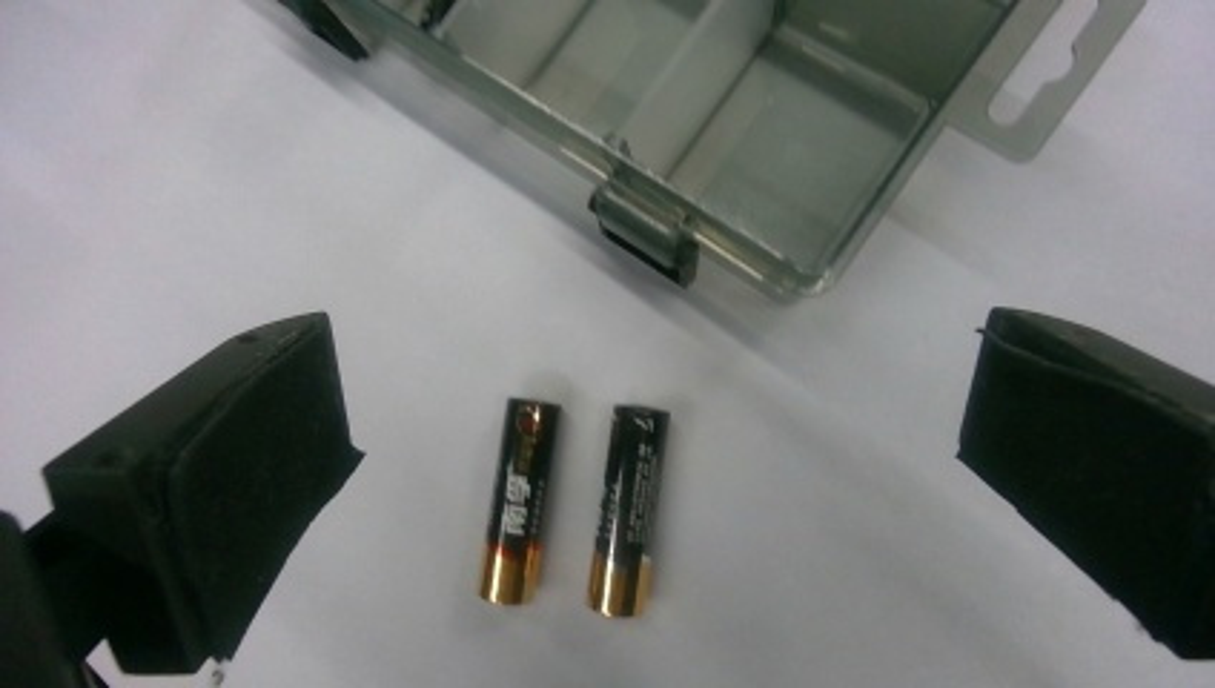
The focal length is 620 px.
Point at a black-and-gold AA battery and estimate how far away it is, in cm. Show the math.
Pixel: (528, 431)
Endpoints: (506, 604), (531, 402)
Size in the image = sqrt((531 - 506)**2 + (604 - 402)**2) = 204 px
Physical size ~ 4.8 cm
Distance from the camera = focal length * physical size / size in the image = 620 * 4.8 / 204 = 14.6 cm
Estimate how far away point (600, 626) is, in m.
0.154
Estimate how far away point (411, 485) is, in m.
0.165
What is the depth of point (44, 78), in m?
0.201
